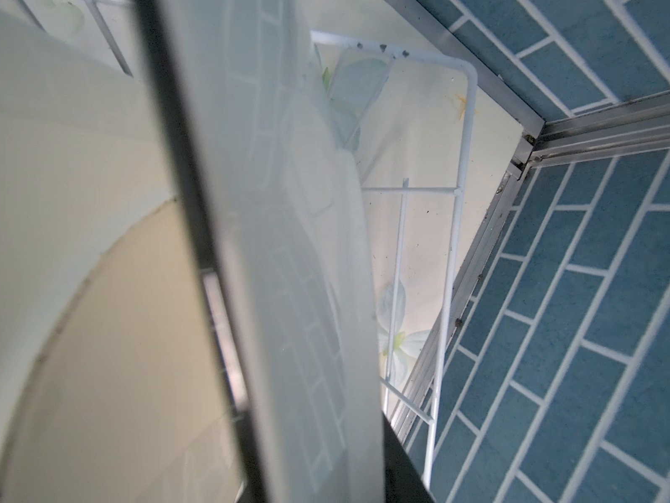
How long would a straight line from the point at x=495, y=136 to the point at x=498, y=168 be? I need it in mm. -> 32 millimetres.
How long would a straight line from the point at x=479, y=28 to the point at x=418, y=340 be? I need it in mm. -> 296 millimetres.
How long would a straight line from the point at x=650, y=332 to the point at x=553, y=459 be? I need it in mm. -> 125 millimetres.
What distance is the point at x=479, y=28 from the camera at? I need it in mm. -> 280 millimetres.
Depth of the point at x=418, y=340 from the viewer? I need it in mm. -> 317 millimetres.
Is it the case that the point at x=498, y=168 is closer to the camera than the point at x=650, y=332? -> No.
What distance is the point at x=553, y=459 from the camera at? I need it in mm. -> 241 millimetres.
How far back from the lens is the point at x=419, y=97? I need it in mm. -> 277 millimetres.
